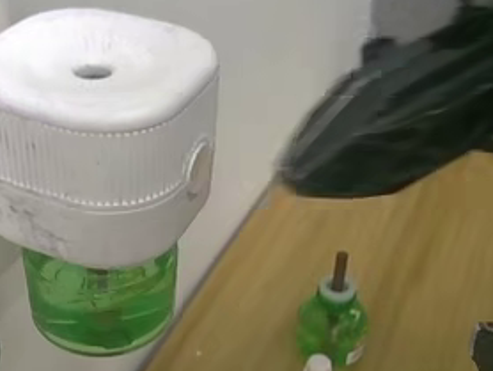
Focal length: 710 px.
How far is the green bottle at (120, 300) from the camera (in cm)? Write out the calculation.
True span ≈ 4.2 cm
Edges: (30, 304), (174, 298)
Span in the image = sqrt((174 - 30)^2 + (304 - 298)^2) = 144 px
Depth = focal length * true span / span in the image = 710 * 4.2 / 144 = 20.7 cm
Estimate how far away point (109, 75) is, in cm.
16.8
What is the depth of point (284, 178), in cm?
17.0
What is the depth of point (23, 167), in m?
0.160
